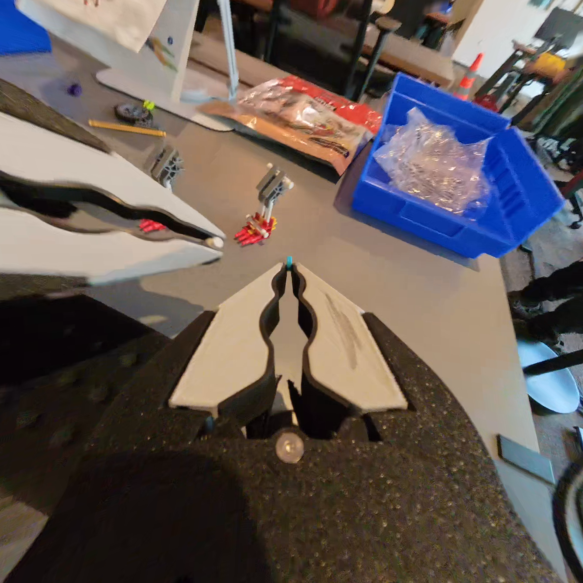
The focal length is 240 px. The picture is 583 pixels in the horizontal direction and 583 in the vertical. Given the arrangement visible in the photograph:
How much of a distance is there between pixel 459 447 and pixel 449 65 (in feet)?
7.469

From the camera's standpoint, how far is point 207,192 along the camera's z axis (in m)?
0.297

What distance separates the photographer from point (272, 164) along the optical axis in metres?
0.365

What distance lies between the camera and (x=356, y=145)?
434mm

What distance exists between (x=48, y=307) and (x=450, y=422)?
0.749ft

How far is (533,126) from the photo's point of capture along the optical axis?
2.562 m

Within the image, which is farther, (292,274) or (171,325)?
(171,325)

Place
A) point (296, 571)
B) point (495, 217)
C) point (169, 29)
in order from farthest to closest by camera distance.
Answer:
point (495, 217)
point (169, 29)
point (296, 571)

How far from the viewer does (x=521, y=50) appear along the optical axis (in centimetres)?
372.6

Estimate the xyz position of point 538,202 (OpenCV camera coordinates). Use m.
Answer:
(0.291, -0.105, 0.289)

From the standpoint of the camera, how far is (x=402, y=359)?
0.077 metres

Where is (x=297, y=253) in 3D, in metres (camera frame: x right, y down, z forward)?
(0.007, -0.043, 0.275)

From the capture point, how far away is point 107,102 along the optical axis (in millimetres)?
352

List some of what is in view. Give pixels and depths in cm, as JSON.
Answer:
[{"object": "grey connector", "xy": [167, 164], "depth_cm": 20.7}, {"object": "red bag", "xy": [302, 117], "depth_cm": 46.3}, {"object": "grey table", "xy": [394, 299], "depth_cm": 27.0}, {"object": "blue bin", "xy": [520, 202], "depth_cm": 30.8}]

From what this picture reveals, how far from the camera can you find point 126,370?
0.510 feet

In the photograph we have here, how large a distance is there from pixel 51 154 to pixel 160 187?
0.041 meters

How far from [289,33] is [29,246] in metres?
1.642

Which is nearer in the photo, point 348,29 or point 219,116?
point 219,116
